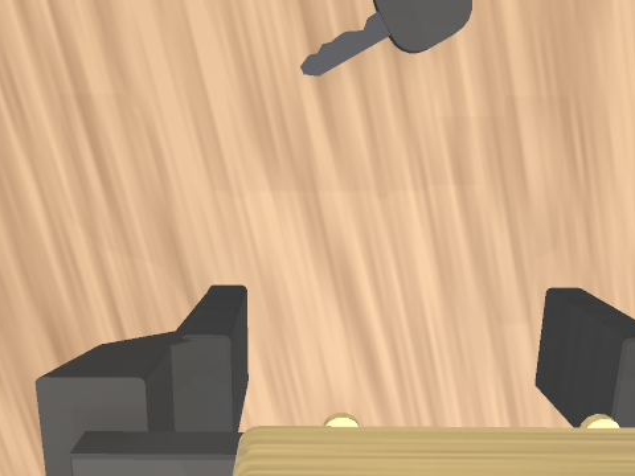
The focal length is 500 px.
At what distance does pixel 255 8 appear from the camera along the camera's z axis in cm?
12.1

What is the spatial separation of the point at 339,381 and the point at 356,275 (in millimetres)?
30

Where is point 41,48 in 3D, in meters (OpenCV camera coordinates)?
(-0.067, -0.046, 0.120)

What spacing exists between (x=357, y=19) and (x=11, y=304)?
11.6cm

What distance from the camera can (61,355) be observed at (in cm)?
13.3

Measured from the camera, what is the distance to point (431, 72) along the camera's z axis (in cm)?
12.5

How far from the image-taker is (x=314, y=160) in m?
0.128

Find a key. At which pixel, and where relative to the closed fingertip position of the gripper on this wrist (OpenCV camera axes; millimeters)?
[397,25], offset (1, -74, 0)

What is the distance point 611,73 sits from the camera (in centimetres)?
12.7

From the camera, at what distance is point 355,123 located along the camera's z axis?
127 millimetres

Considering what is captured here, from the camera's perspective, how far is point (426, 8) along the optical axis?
4.72 inches

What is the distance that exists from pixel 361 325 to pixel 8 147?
0.333ft

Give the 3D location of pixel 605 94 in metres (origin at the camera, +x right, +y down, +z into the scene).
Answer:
(0.072, -0.036, 0.128)

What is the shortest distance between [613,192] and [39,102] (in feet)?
0.484

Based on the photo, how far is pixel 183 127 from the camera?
0.125m
